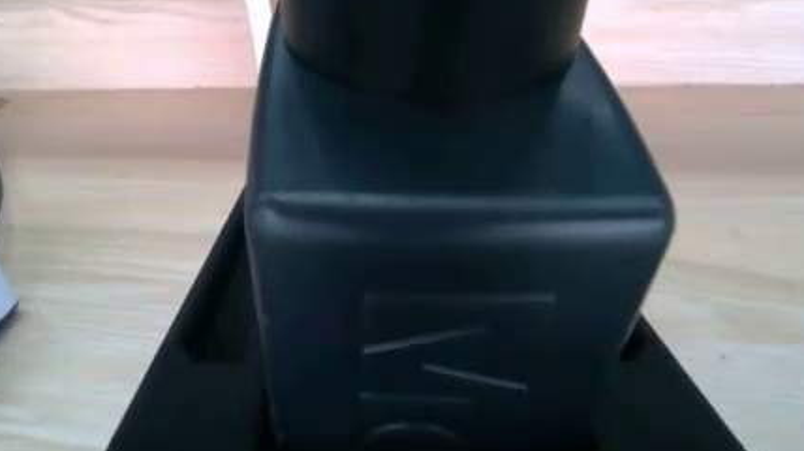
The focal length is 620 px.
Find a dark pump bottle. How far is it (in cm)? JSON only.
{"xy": [459, 218], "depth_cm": 5.3}
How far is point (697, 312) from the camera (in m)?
0.306
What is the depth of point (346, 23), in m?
0.061
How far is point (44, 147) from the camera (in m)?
0.535
